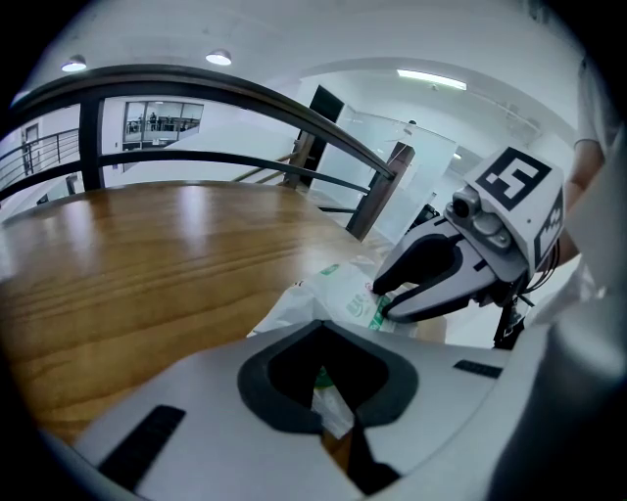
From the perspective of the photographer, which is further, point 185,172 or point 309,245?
point 185,172

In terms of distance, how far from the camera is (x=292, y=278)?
0.625 ft

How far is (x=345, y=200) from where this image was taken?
3.706m

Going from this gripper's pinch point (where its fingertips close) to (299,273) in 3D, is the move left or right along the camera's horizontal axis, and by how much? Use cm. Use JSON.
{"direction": "left", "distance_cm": 3.1}

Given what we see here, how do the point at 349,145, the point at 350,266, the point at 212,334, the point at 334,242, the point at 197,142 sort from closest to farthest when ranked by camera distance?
the point at 212,334 → the point at 350,266 → the point at 334,242 → the point at 349,145 → the point at 197,142

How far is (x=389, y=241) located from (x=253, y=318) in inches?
132.88

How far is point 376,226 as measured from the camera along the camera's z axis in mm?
3264

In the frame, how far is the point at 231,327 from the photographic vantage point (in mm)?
115

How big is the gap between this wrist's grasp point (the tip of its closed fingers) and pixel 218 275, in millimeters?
126

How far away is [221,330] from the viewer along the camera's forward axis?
0.109 meters

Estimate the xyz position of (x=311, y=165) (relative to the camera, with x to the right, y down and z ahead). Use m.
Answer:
(-0.132, -2.355, 3.857)

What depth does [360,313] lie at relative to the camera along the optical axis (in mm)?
130

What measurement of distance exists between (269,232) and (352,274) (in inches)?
6.27

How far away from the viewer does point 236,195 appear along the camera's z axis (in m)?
0.315

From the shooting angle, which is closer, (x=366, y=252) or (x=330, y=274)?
(x=330, y=274)

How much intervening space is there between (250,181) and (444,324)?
222.0cm

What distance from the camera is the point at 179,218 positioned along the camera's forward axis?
18.5 centimetres

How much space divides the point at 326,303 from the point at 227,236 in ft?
0.570

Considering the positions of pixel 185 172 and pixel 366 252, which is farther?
pixel 185 172

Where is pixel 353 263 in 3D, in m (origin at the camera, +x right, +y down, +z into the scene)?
(0.050, 0.020, 0.195)

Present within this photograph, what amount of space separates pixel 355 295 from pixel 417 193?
329.1 cm

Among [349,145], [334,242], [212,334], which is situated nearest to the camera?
[212,334]

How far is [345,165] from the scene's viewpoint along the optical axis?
339.7 cm

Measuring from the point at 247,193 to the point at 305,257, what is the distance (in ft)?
0.817

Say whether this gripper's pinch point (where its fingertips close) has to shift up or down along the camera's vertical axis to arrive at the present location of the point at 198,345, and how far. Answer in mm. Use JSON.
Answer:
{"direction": "down", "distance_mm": 27}

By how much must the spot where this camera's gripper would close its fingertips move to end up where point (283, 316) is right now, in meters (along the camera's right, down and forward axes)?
(-0.035, 0.004, 0.007)

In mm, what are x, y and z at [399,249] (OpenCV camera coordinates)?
(99, 0, 162)
